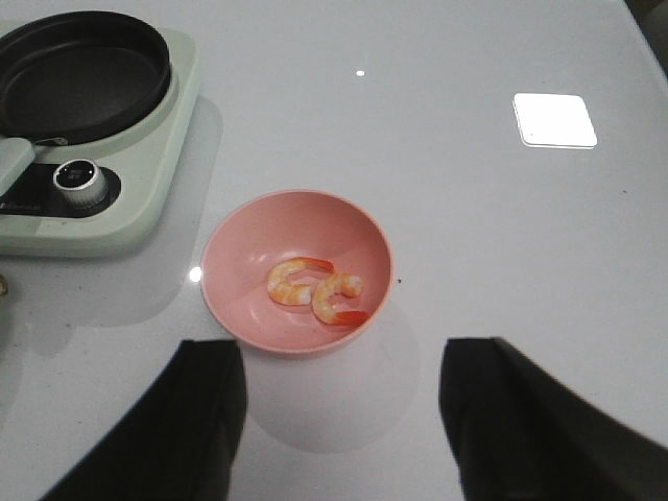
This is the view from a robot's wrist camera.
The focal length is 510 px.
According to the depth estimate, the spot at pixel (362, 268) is 392 millimeters from the camera.
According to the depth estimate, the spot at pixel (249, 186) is 475 millimeters from the camera.
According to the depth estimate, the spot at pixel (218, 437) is 91 millimeters from the camera.
